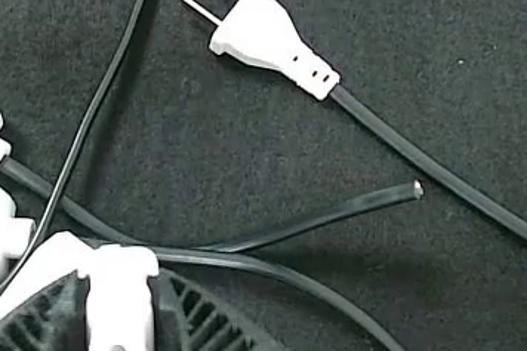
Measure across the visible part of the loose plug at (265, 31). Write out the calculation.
True size: about 2.0 cm
Edge pixels: (233, 57), (288, 14)
Size in pixels = sqrt((288 - 233)^2 + (57 - 14)^2) = 70 px
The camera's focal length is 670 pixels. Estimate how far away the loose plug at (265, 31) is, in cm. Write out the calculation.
Distance = focal length * true size / size in pixels = 670 * 2.0 / 70 = 19.1 cm
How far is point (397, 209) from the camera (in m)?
0.196
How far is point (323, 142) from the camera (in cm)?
20.1
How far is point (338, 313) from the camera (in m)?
0.192
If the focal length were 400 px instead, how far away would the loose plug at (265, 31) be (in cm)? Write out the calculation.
Distance = focal length * true size / size in pixels = 400 * 2.0 / 70 = 11.4 cm
